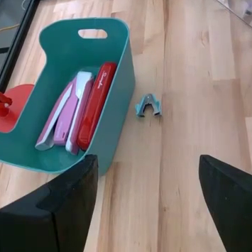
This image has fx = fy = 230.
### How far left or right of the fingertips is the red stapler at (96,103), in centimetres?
left by 6.9cm

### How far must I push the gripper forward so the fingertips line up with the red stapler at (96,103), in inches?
approx. 11.5in

